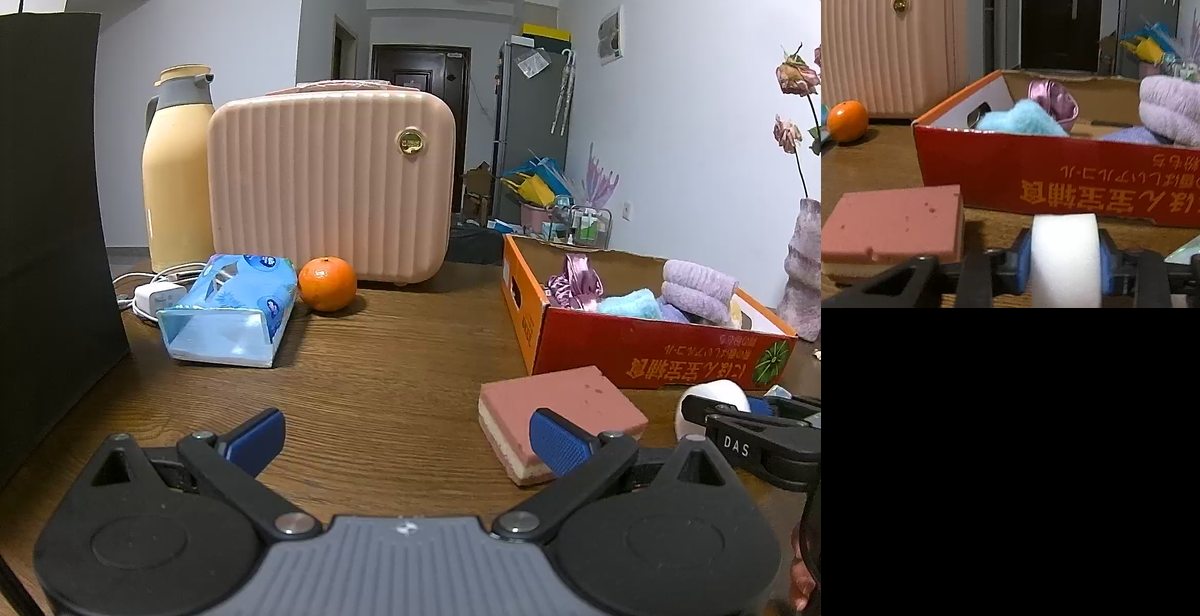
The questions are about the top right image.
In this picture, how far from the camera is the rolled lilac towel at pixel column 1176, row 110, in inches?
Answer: 9.1 in.
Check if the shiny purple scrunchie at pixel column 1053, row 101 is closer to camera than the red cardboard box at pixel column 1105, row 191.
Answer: No.
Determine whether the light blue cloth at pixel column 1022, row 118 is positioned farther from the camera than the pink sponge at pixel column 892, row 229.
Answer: Yes.
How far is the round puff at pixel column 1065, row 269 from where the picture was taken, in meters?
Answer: 0.112 m.
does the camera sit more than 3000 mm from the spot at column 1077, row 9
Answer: Yes.
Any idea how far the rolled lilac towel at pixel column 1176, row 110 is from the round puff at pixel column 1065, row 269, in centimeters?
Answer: 18.6 cm.
